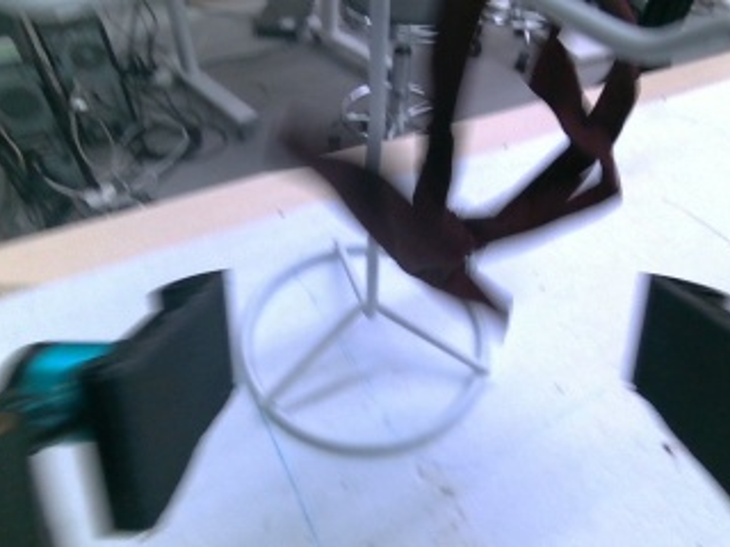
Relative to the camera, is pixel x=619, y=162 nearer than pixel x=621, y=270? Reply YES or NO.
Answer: NO.
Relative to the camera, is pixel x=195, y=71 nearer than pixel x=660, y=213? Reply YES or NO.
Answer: NO.
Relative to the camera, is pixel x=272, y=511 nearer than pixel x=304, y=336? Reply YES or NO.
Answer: YES.
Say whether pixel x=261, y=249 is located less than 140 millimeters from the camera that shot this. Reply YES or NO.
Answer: NO.
